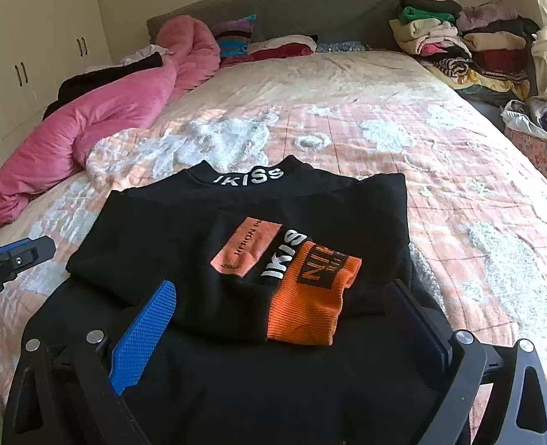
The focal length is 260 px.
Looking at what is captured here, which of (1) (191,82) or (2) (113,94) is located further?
(1) (191,82)

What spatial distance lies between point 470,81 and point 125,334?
5.384 ft

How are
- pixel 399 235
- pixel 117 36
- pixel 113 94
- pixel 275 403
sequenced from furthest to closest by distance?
pixel 117 36
pixel 113 94
pixel 399 235
pixel 275 403

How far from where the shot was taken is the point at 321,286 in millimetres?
188

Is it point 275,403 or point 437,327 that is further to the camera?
point 275,403

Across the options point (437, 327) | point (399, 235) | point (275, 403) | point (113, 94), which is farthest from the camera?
point (113, 94)

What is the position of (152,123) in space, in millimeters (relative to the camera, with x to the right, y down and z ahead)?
(-374, -300, 690)

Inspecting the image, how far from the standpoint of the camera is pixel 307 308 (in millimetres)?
180

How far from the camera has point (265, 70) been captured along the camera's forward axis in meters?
1.099

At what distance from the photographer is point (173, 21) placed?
135.8 centimetres

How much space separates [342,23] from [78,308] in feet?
6.632

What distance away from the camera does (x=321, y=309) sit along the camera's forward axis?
0.175 m

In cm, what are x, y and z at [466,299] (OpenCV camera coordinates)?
(15.7, 6.5, 16.1)

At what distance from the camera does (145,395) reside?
0.471 feet

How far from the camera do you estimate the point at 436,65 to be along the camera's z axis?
1.017 m

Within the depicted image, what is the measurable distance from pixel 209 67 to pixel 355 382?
152.7cm

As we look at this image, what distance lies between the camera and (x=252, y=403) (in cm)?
13.8

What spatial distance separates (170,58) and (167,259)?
41.64 inches

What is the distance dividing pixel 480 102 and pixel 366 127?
1239 millimetres

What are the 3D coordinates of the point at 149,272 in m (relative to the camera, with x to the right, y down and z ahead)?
(-0.118, 0.048, 0.222)

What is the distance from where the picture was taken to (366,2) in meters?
1.236

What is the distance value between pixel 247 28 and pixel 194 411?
6.390ft

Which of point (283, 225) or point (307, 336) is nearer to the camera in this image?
point (307, 336)
